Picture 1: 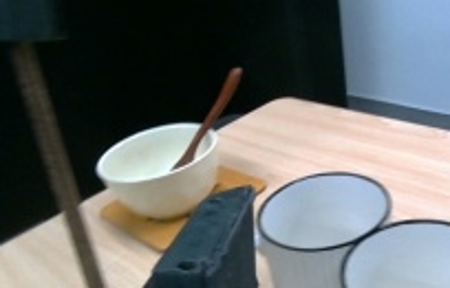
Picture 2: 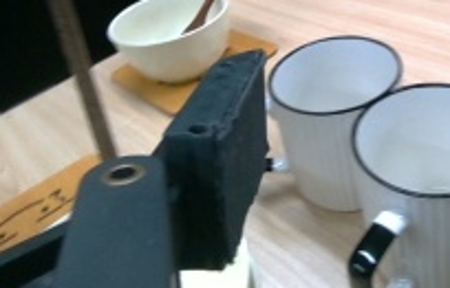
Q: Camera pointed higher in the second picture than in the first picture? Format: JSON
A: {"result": "no"}
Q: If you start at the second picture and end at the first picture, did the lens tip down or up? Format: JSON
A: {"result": "up"}
